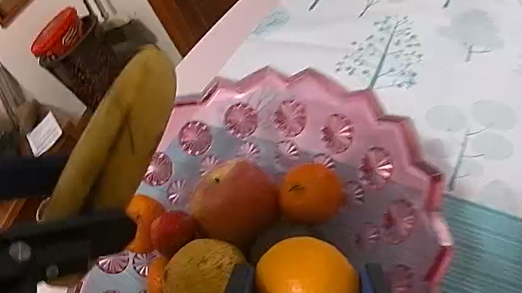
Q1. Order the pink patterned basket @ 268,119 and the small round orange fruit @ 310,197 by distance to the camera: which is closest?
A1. the small round orange fruit

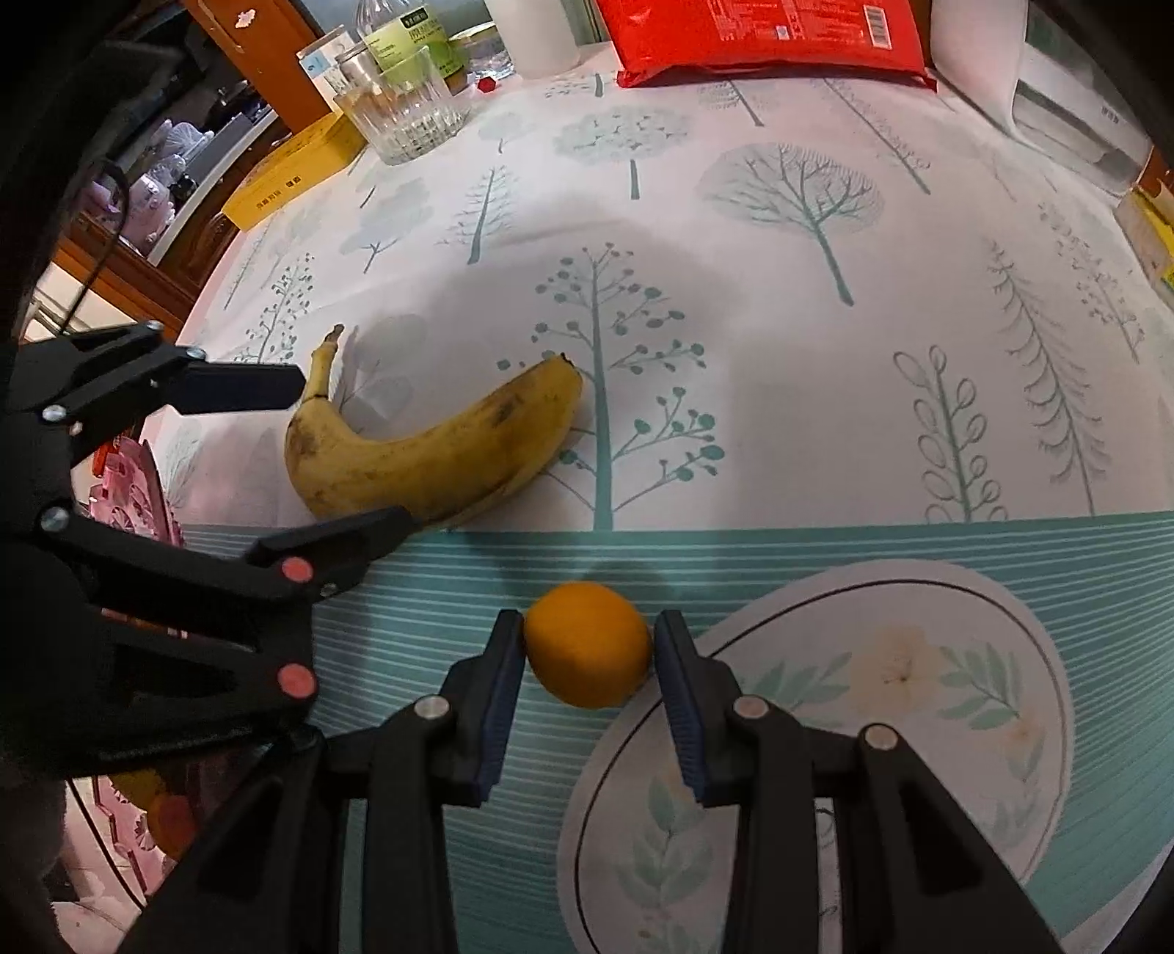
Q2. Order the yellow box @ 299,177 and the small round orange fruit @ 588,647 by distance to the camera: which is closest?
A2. the small round orange fruit

